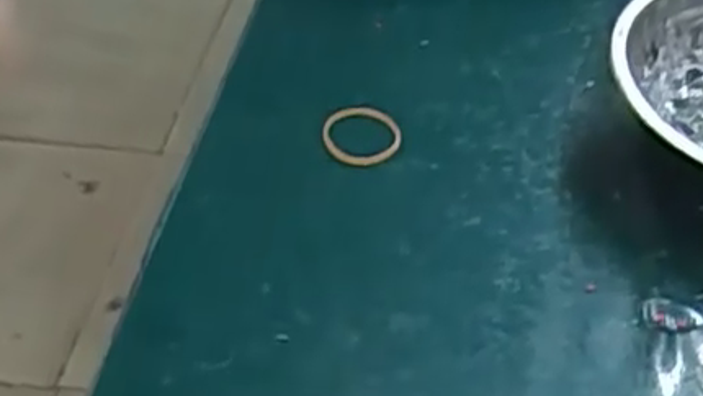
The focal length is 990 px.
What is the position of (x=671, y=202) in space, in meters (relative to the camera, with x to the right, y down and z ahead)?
(0.118, 0.002, 0.361)

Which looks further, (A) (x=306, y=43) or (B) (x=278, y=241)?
(A) (x=306, y=43)

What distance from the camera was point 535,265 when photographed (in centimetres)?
34.5

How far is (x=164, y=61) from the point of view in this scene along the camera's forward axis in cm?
148.3

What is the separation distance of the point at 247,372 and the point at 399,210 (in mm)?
84

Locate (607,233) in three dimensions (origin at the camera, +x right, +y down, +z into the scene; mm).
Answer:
(92, 13, 350)

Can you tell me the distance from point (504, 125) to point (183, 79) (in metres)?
1.111

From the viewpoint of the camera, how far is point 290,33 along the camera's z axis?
45.0 centimetres

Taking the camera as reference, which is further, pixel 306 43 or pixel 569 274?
pixel 306 43

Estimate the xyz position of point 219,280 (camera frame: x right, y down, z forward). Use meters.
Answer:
(-0.045, 0.028, 0.347)

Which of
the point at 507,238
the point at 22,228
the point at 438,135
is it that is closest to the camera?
the point at 507,238

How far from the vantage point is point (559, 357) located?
0.317 m

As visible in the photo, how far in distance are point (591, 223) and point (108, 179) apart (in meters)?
1.144

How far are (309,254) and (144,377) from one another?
0.231 feet

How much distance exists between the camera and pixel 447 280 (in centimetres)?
34.2

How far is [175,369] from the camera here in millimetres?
324

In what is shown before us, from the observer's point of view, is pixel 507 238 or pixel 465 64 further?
pixel 465 64

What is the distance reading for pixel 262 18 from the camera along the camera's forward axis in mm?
460

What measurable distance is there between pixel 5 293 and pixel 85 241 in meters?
0.118

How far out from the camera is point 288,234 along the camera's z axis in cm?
36.2

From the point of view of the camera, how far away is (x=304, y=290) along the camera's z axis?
0.343 m

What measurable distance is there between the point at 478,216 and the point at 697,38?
0.119 metres

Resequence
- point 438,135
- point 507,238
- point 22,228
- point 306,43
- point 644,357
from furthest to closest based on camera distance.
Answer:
point 22,228 > point 306,43 > point 438,135 > point 507,238 > point 644,357
